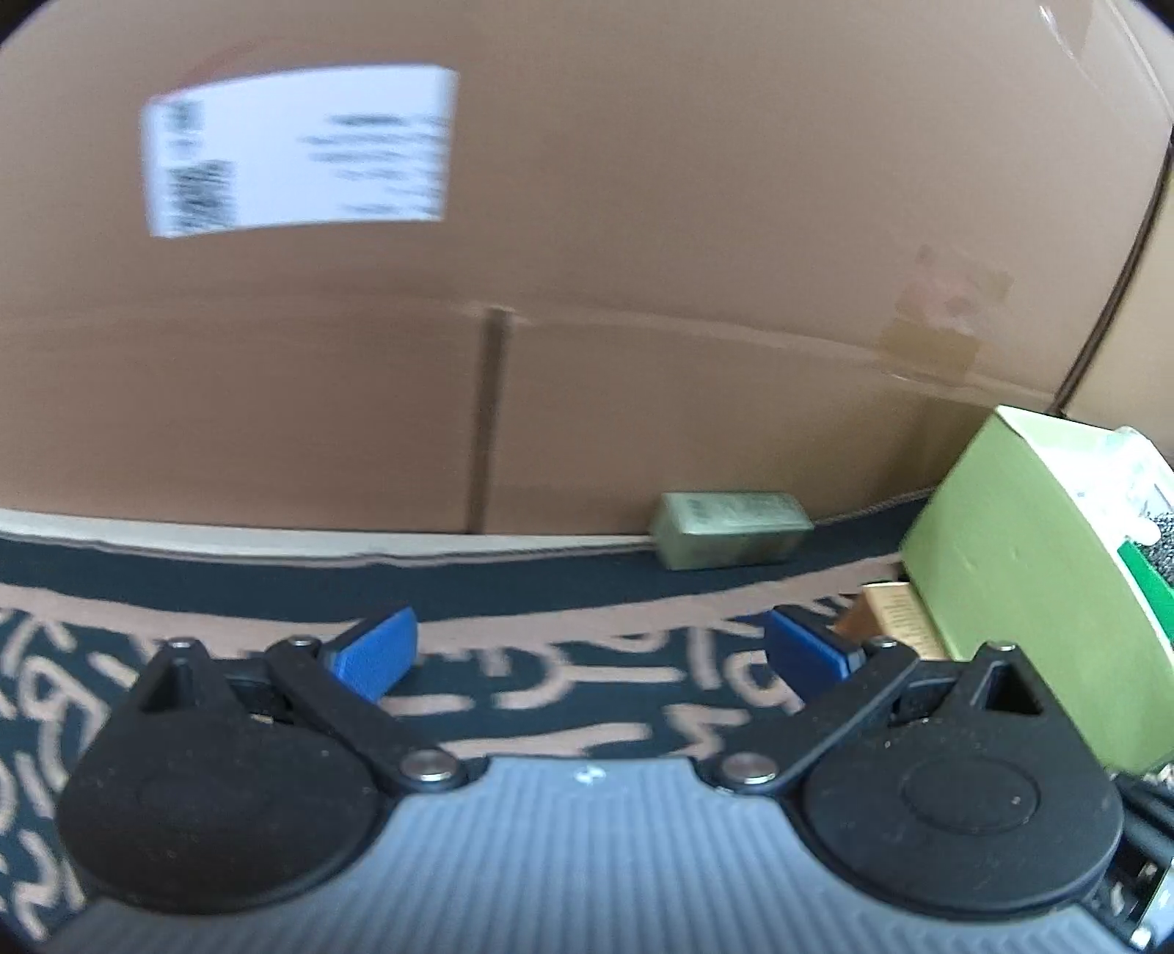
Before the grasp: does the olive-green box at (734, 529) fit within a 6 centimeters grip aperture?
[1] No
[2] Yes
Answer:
[2]
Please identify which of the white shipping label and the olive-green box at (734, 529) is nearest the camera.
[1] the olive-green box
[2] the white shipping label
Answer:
[2]
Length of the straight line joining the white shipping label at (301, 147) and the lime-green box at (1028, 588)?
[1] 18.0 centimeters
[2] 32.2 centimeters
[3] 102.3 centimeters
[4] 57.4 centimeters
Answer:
[2]
